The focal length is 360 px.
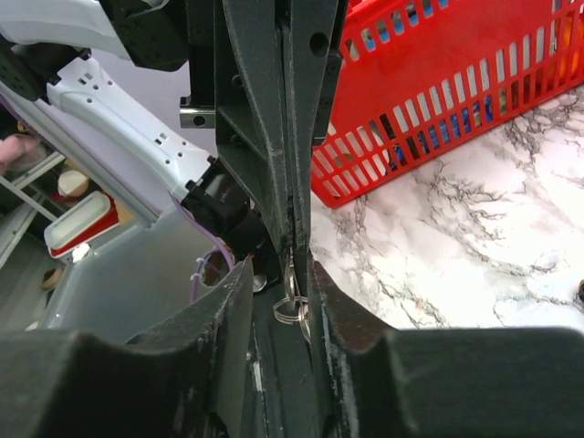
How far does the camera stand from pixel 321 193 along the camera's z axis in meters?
0.49

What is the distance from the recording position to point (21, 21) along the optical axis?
0.33 meters

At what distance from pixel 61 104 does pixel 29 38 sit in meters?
0.08

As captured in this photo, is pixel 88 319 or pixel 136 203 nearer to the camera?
pixel 88 319

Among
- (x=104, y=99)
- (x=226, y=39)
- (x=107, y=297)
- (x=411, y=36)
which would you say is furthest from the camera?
(x=107, y=297)

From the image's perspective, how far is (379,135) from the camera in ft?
1.47

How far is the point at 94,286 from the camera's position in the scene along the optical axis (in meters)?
0.75

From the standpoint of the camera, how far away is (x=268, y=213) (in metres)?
0.15

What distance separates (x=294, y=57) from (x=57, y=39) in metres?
0.31

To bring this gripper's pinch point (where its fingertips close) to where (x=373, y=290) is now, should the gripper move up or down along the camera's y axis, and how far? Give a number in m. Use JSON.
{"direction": "down", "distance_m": 0.058}

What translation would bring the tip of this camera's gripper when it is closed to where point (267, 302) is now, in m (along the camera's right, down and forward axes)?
(-0.029, 0.087, 0.319)

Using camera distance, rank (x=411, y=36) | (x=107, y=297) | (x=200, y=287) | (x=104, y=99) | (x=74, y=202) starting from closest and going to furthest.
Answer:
(x=411, y=36) < (x=104, y=99) < (x=200, y=287) < (x=107, y=297) < (x=74, y=202)

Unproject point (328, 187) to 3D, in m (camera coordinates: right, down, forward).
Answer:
(0.048, -0.047, 0.502)

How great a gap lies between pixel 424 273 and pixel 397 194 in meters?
0.13

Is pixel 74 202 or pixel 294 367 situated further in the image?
pixel 74 202

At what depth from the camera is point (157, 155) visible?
1.438 ft

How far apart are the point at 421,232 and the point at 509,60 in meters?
0.21

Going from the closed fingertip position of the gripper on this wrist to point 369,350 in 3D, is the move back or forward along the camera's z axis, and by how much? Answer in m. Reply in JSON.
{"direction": "back", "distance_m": 0.107}

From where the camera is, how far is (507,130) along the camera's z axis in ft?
1.50

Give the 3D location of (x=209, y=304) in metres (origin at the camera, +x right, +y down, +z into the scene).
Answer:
(-0.023, 0.022, 0.096)

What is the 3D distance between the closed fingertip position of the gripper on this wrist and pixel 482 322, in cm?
25.5

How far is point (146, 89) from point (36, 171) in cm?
187.8

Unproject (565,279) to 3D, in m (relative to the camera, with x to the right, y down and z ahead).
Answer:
(0.236, 0.051, 0.309)

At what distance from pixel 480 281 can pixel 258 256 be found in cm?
29.5

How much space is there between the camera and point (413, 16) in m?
0.36

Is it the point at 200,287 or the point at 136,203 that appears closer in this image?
the point at 200,287

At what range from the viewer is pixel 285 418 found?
35.2cm
